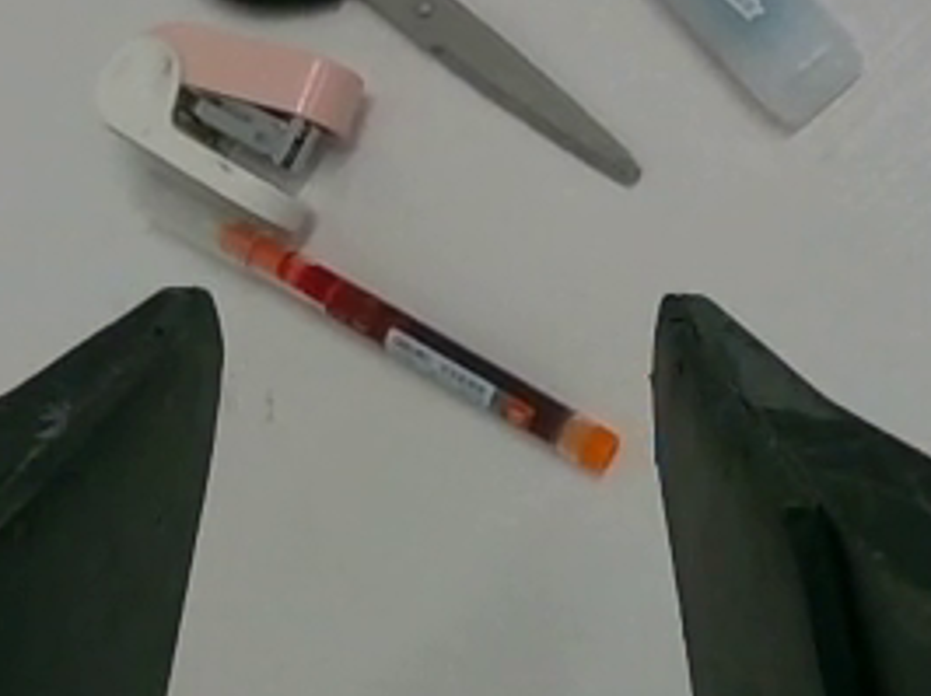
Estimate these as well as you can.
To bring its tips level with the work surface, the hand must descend six inches.
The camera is eleven inches above the work surface.
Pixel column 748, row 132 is zero inches above the work surface.
